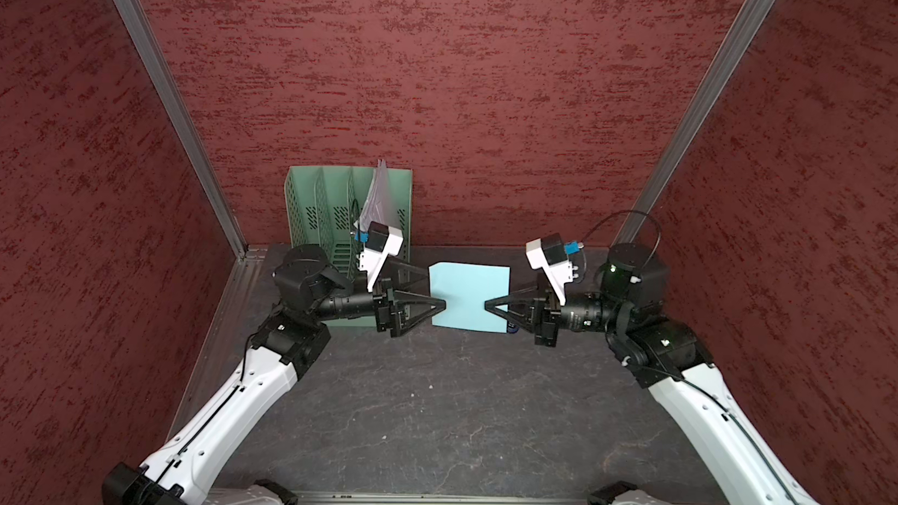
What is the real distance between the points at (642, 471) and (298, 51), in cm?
114.0
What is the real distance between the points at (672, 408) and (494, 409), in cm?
48.2
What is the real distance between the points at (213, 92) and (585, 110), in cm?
85.9
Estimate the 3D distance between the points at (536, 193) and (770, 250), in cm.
52.8
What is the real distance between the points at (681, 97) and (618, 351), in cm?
74.7
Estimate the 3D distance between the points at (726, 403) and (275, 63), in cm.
97.3
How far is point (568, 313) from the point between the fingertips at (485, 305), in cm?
11.7
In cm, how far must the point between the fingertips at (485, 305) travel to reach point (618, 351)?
18.6
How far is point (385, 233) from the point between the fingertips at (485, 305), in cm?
18.9
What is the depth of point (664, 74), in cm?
86.7
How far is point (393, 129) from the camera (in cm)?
96.9
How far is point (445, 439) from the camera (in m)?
0.868
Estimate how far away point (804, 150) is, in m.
0.680
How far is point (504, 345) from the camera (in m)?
1.021
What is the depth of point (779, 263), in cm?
72.7
